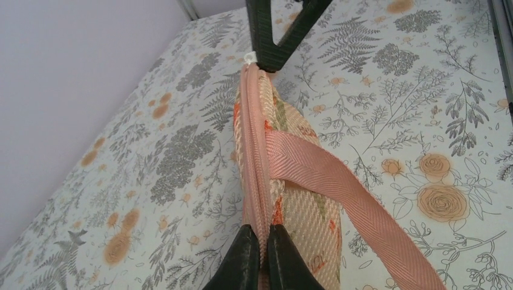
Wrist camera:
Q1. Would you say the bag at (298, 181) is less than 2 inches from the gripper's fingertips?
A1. yes

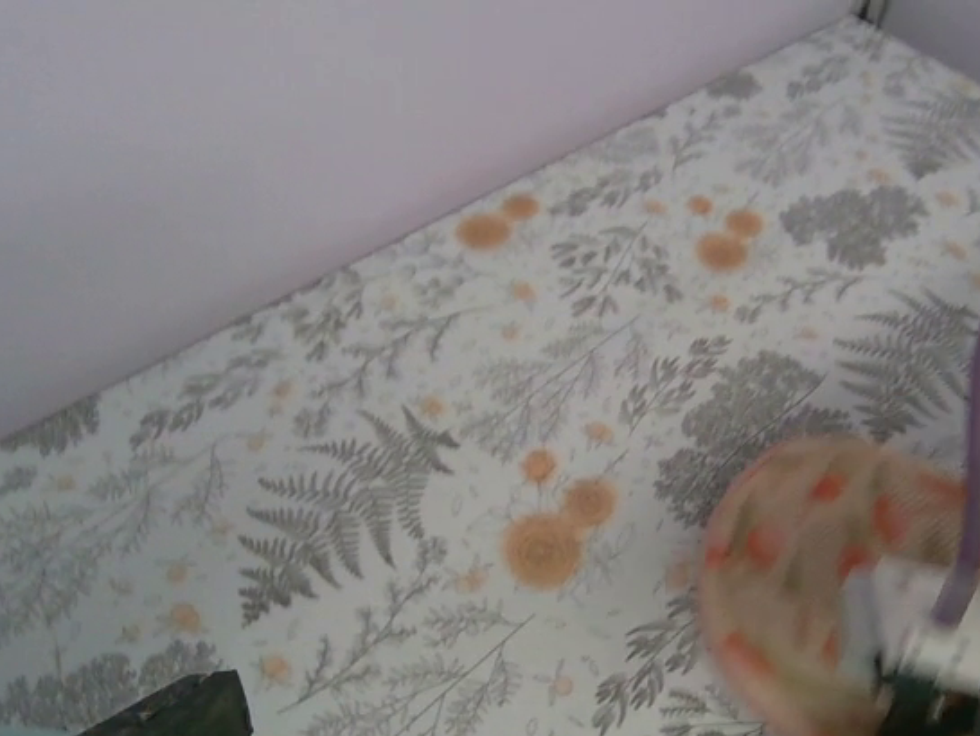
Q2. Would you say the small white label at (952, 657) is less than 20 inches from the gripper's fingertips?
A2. yes

